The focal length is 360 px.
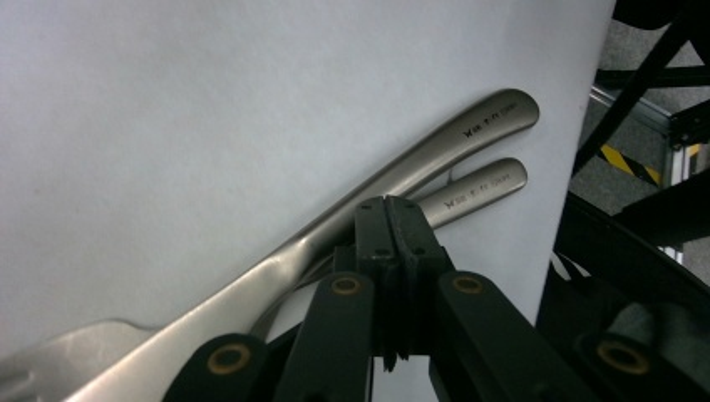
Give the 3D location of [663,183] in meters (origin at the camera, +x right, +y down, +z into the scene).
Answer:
(0.876, -0.048, 1.012)

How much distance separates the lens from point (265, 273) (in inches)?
4.19

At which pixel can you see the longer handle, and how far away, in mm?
(469,134), 131 mm

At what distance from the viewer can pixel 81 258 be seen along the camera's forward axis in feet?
0.32

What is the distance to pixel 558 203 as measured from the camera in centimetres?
13.9

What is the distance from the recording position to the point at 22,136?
10.2 centimetres

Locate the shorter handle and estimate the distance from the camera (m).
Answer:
[478, 190], 0.129 m

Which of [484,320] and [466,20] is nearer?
[484,320]

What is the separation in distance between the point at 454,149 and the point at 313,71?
0.187 ft

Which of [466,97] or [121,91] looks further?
[466,97]

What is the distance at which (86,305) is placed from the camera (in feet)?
0.31

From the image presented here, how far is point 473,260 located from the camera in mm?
125

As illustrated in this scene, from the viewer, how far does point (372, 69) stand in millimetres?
134

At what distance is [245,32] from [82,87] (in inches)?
2.10

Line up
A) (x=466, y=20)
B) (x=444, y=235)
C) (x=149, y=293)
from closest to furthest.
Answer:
(x=149, y=293) < (x=444, y=235) < (x=466, y=20)

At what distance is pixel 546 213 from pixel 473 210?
0.105 feet

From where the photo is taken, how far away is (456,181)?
130 millimetres

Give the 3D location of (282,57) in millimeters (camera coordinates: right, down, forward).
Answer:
(-25, -50, 126)

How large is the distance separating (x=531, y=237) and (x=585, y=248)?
220 millimetres
